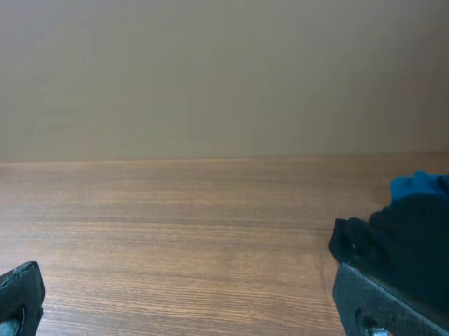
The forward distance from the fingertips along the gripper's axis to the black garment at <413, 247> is 182 millimeters.
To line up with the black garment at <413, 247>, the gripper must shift right.
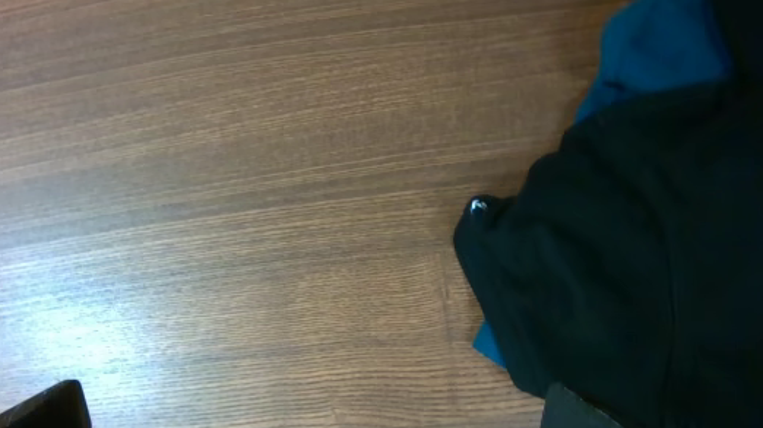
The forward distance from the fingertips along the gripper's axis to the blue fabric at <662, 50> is 233 millimeters.
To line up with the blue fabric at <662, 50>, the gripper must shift right.
